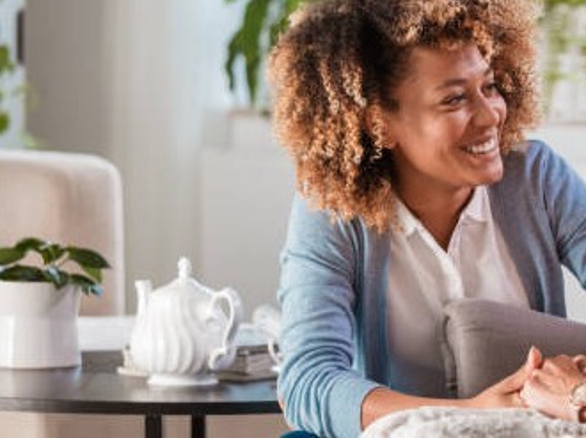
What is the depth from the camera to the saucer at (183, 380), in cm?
350.9
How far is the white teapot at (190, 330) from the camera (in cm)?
353.4
